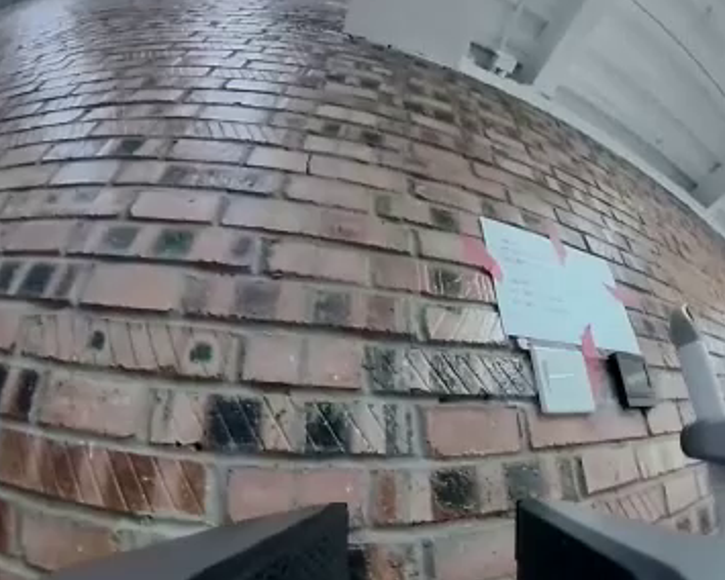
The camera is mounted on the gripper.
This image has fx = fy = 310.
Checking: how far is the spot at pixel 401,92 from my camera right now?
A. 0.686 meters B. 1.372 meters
A.
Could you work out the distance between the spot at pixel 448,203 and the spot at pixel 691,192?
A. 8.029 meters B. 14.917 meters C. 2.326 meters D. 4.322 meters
C.
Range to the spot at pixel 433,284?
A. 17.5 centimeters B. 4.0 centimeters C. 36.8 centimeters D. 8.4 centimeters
C.
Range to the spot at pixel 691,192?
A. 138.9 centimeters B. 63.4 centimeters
A.
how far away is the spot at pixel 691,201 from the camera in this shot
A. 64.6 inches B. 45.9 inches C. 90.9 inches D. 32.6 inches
B.
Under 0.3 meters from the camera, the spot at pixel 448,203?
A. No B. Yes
A.
